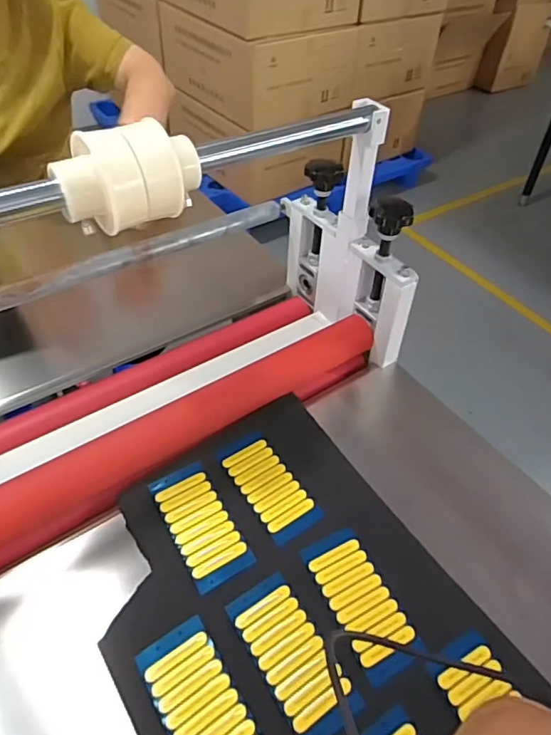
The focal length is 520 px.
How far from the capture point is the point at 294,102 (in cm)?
186.3

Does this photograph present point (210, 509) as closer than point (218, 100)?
Yes

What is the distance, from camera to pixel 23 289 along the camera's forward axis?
1.844 ft

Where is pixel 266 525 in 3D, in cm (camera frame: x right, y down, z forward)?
(-0.8, 15.0, 51.9)

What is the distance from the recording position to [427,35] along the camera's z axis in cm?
207.7

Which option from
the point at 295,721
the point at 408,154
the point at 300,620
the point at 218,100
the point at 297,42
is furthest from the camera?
the point at 408,154

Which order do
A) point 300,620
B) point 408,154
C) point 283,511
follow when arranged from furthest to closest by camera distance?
point 408,154 > point 283,511 > point 300,620

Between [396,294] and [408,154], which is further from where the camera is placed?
[408,154]

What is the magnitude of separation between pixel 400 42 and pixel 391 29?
0.082 meters

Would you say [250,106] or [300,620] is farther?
[250,106]

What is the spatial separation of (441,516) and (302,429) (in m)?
0.173

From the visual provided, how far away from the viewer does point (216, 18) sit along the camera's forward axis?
1.702m

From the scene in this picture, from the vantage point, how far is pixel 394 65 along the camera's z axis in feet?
6.849

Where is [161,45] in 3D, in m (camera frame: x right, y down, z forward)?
(-0.467, -1.318, 2.064)

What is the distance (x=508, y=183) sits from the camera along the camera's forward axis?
2352mm

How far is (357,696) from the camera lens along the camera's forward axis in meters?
0.424

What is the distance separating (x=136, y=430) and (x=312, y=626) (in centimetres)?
25.9

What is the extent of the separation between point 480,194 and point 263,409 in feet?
7.368

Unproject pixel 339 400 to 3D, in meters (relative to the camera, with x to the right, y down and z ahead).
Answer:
(0.095, 0.047, 0.780)

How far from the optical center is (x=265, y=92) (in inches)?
69.52

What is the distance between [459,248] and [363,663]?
2.331 meters

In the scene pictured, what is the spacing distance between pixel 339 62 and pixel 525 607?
1980 millimetres

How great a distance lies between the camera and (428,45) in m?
2.088
